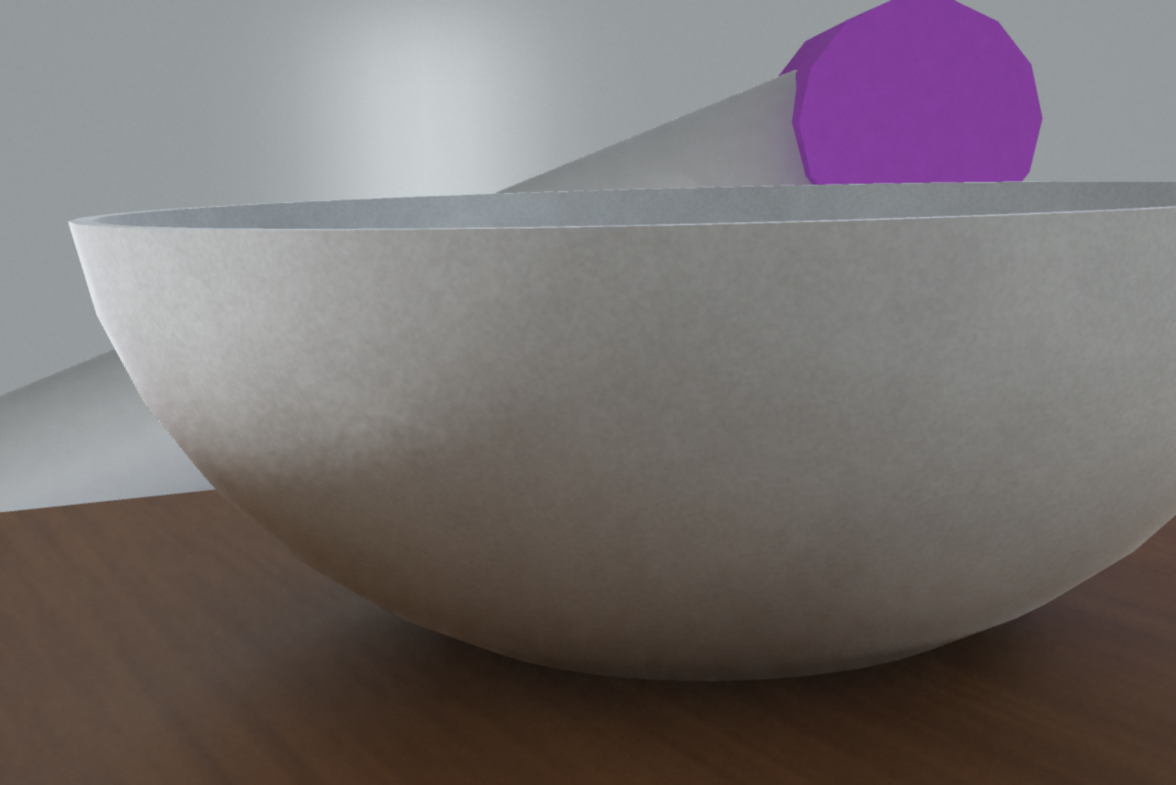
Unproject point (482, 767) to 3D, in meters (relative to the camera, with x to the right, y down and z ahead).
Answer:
(-0.012, 0.043, 0.201)

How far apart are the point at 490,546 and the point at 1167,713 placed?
8.5 centimetres

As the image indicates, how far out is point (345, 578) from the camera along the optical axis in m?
0.227

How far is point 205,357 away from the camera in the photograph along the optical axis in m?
0.203

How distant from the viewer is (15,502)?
768mm

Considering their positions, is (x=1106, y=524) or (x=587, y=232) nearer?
(x=587, y=232)

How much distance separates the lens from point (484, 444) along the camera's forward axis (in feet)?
0.616

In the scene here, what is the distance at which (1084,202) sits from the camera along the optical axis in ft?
1.025

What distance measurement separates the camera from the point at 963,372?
0.181 m

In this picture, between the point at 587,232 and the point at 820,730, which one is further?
the point at 820,730

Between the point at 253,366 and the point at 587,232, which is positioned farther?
the point at 253,366

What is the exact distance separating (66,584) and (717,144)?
1.668 feet

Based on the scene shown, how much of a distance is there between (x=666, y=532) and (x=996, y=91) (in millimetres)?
588

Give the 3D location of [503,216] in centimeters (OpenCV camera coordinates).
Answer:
(-1.6, -3.4, 34.2)

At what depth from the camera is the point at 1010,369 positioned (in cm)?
18.2

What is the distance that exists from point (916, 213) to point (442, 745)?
0.168 metres

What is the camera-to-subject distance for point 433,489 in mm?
195

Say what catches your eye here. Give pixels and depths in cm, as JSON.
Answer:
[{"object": "bowl", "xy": [672, 405], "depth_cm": 18.0}]
